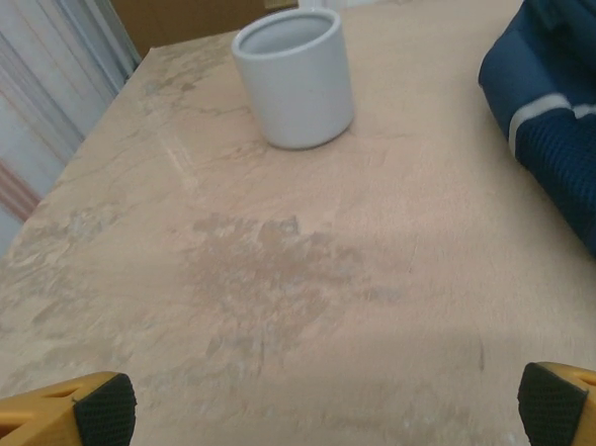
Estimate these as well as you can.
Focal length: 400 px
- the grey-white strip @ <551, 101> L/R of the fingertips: right
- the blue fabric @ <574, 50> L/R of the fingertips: right
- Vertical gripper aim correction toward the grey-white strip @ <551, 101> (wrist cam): up
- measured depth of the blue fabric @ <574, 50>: 22 centimeters
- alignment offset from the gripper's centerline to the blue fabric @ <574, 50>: right: 14 centimeters and up: 7 centimeters
